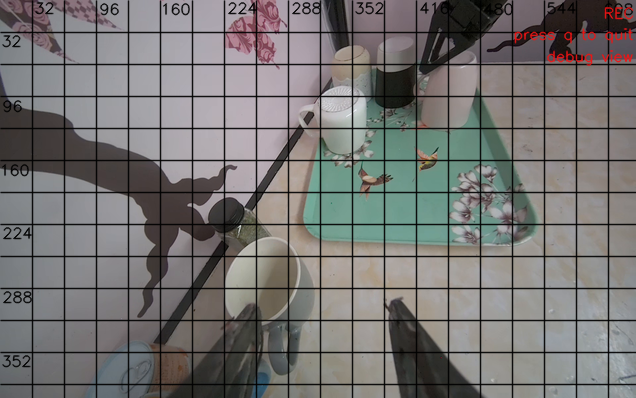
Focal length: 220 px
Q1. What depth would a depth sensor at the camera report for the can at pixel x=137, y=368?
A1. 23.8 centimeters

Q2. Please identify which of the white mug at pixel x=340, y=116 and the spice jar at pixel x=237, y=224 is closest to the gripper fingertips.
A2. the spice jar

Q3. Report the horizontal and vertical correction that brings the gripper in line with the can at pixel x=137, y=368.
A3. left: 19.6 centimeters / down: 18.0 centimeters

